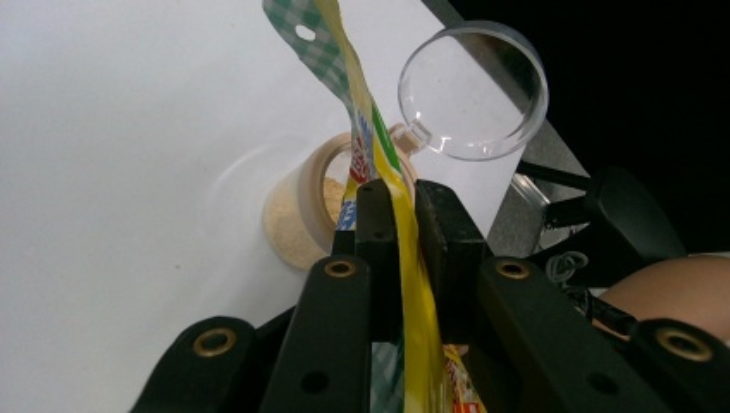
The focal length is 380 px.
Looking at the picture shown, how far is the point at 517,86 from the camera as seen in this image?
193 mm

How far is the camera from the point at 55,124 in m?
0.230

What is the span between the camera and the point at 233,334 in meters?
0.061

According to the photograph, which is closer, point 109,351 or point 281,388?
point 281,388

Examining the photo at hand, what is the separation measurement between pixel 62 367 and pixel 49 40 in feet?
0.663

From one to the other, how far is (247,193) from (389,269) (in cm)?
22.1

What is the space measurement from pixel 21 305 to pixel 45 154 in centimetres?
8.9

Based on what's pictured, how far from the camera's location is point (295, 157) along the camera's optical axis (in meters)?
0.307

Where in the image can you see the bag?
(405, 258)

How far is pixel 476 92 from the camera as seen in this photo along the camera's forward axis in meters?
0.210

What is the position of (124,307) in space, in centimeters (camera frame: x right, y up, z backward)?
(-14.9, -6.2, -23.0)

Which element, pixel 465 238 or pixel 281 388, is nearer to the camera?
pixel 281 388

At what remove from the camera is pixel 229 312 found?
0.850 ft

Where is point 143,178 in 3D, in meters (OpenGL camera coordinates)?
(-0.148, 0.019, -0.249)

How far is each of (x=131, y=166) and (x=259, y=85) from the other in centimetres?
11.5

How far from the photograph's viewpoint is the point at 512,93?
0.650 ft

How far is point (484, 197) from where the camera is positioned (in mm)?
407

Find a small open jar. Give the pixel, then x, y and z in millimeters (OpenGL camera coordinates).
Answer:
(305, 210), at (-34, -2, -212)

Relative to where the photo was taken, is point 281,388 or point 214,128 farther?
point 214,128
